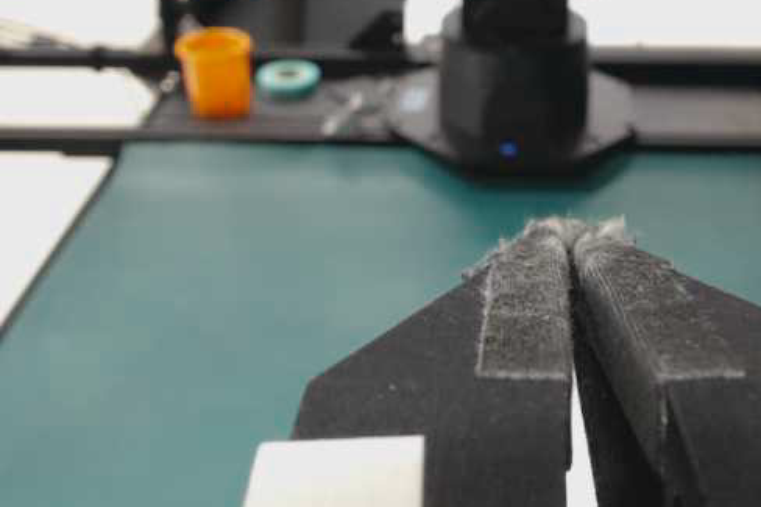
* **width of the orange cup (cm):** 5.9
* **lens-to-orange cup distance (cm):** 85.8
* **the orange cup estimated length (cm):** 8.2
